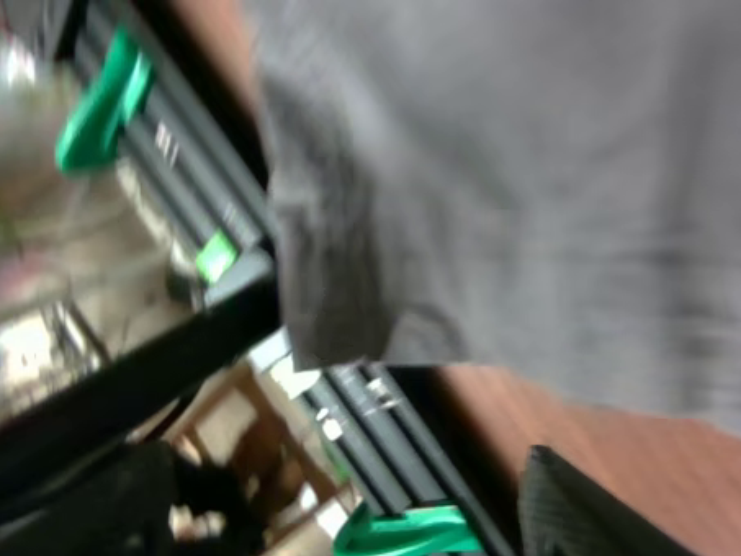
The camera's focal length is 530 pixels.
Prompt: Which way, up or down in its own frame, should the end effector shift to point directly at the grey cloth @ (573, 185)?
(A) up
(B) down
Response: A

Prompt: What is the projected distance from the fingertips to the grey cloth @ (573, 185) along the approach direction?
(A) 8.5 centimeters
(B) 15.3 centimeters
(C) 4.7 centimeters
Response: A

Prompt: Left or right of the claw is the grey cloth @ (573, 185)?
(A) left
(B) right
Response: B

